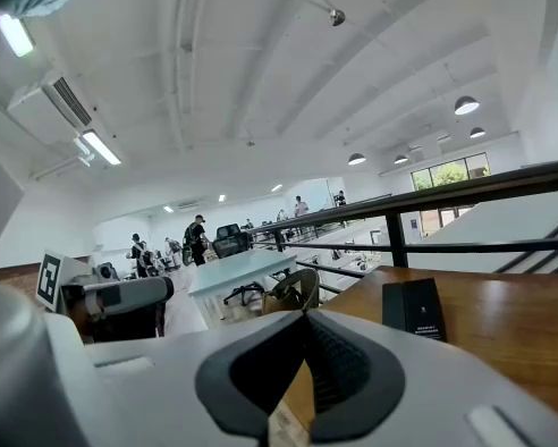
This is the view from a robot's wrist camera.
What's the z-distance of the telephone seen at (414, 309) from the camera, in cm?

27.0 cm

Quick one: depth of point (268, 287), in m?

2.746 m

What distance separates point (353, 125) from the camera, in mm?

4662 mm

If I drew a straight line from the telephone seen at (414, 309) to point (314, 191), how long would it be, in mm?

5812 mm

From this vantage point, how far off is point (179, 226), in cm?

541.1 cm

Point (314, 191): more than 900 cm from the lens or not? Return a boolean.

false

